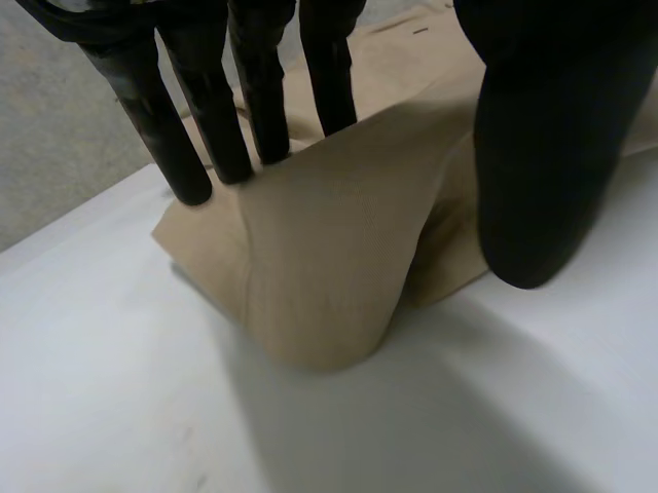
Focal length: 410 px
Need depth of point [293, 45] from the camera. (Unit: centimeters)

67.4 cm

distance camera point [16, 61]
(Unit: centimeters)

53.1 cm

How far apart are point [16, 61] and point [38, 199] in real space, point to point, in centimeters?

18.8 cm

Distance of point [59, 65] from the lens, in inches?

21.7 in

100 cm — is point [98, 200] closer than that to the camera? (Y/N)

Y

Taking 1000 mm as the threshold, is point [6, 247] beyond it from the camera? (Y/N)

N

